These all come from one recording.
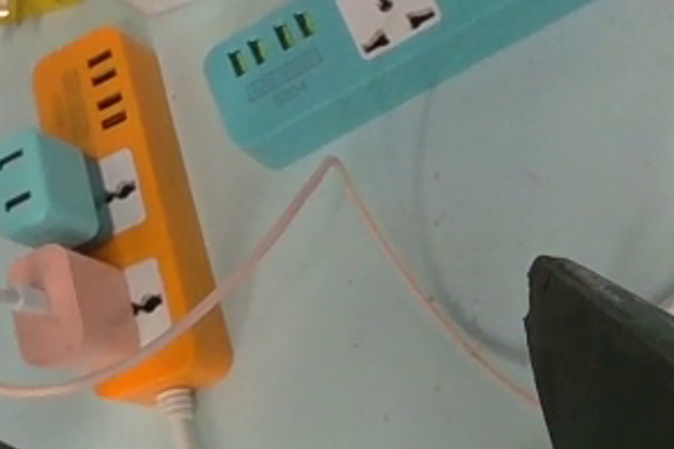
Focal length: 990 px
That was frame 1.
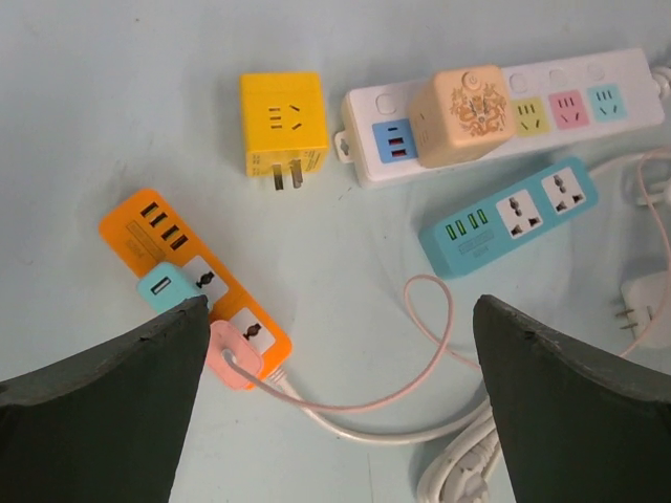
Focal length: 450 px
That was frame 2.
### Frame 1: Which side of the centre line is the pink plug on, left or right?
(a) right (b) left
b

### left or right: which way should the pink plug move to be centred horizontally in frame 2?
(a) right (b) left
a

